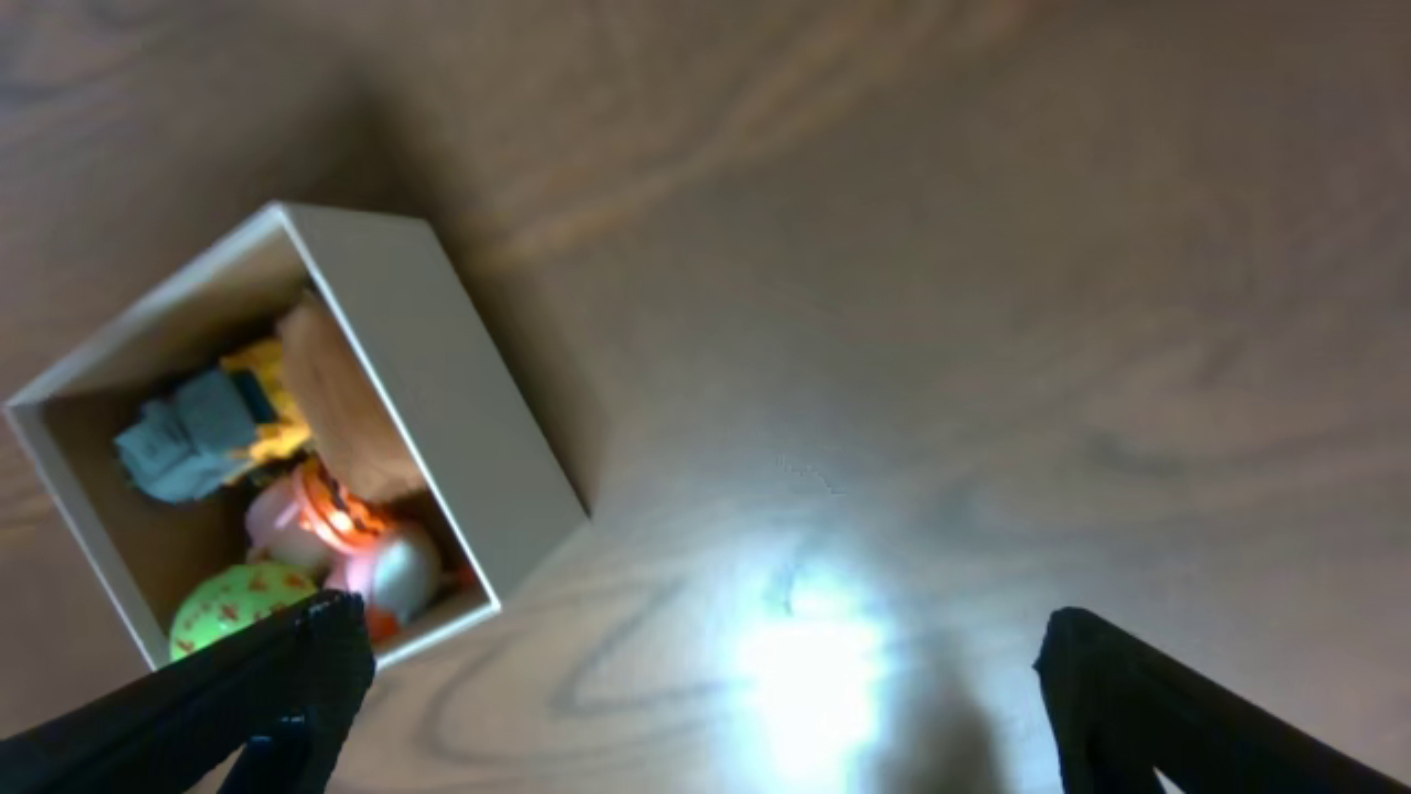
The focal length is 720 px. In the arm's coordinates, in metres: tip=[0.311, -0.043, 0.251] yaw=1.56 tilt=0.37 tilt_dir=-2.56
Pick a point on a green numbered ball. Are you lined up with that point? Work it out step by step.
Green numbered ball: pixel (248, 592)
Where the gripper would land: (815, 400)
Error right in the picture ≈ -0.256 m
Error up in the picture ≈ -0.089 m
Picture right, in the arm's axes = (cos(yaw), sin(yaw)) = (cos(1.56), sin(1.56)) = (0.011, 1.000)
Picture up, in the arm's axes = (-sin(yaw), cos(yaw)) = (-1.000, 0.011)
Move = error right · picture right + error up · picture up = -0.256 · (0.011, 1.000) + (-0.089) · (-1.000, 0.011) = (0.086, -0.257) m
Target = tip + move = (0.311, -0.043) + (0.086, -0.257) = (0.397, -0.300) m
Distance to move = √(0.086² + (-0.257)²) = 0.271 m
Lined up (within 0.02 m)? 0.271 ≥ 0.02, so no
